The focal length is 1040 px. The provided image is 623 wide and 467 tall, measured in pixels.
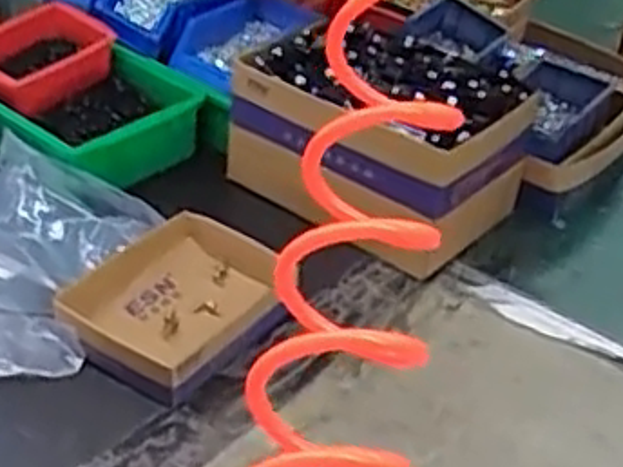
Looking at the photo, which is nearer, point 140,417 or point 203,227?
point 140,417

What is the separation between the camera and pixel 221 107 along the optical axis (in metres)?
1.081

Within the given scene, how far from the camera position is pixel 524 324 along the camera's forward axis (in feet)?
3.058

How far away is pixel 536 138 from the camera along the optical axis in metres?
1.026

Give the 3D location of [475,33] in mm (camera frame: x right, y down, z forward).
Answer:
(185, -225, 1162)

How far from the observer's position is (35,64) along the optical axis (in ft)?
3.629

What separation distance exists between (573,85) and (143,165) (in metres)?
0.464

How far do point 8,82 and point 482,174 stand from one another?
487 mm

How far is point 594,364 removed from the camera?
88.9 centimetres

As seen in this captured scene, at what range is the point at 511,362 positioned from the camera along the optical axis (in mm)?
891

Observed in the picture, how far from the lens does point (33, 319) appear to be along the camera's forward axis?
86.3cm

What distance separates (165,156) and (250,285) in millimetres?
215

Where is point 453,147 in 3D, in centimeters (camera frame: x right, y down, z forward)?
(12.5, -7.5, 90.3)

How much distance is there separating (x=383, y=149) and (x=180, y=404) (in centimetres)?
28.9

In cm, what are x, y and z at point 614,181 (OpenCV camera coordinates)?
(32.4, -5.5, 109.7)

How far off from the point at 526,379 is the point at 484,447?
0.089 m

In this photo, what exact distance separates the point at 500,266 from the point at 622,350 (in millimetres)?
148

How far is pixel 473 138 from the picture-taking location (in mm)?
911

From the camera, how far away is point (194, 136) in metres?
1.091
